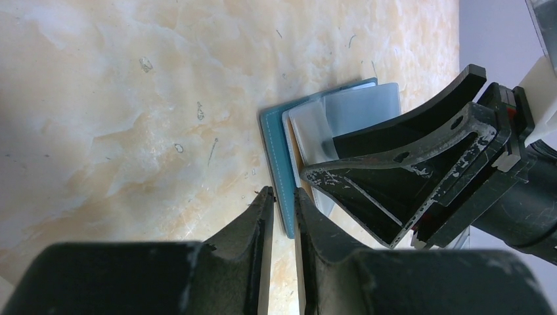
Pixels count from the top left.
What's the 3D distance the point at (x=19, y=50) to the point at (x=43, y=209)? (in mm)

66

how far away is the point at (x=222, y=99) from the camera in this shot
(in mm)

181

Give the depth of the point at (x=271, y=114) relative to the camera. (in mm)

205

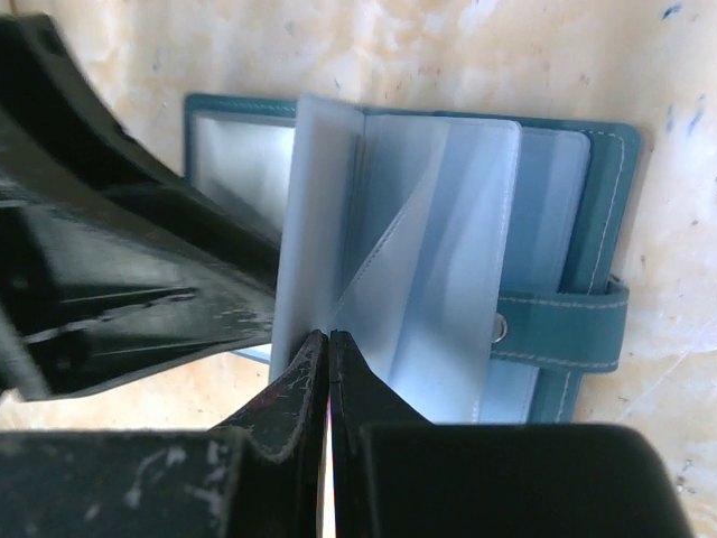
What's the 3D distance the point at (x=699, y=323) to the point at (x=503, y=140)? (in mm)

71

how far away is the point at (x=671, y=54) from the camera in this shot
(in mm)

124

Give the depth of the point at (x=580, y=285) relative to the camera. (in mm)

140

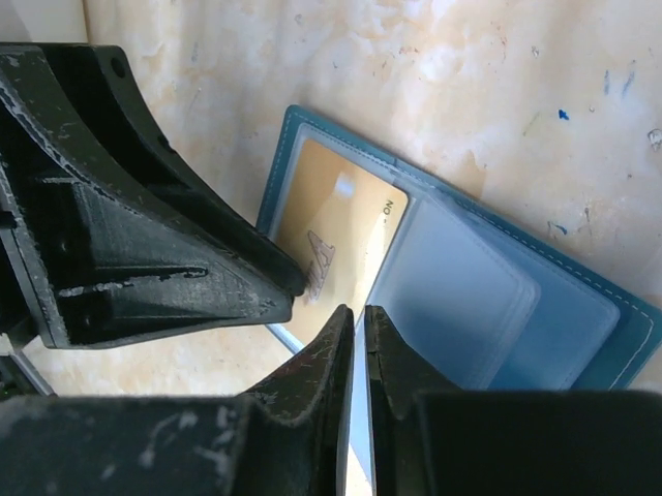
What's the 3D distance the point at (x=661, y=129) to the point at (x=478, y=456)? (in mm)

123

how far away is the point at (x=625, y=282) from the camera in this shot
(in mm)

121

Give the depth of the point at (x=609, y=229) relative to the camera. (in mm)

122

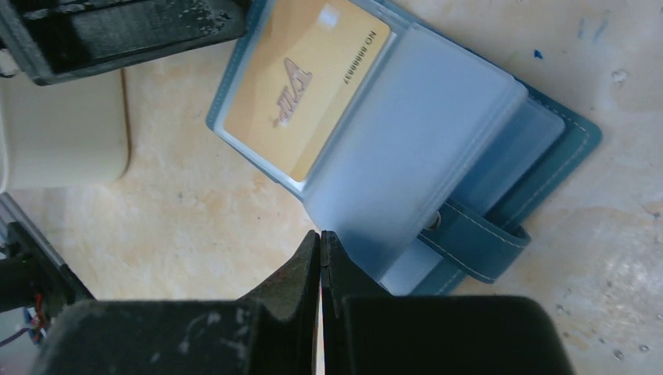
What's the 3D distance the point at (x=628, y=68) to the point at (x=166, y=269)? (in mm)

301

how far away is the point at (x=628, y=68) from the camera in this shot
(in mm)

109

Give the depth of the point at (x=320, y=141) relative to the camera. (in mm)

166

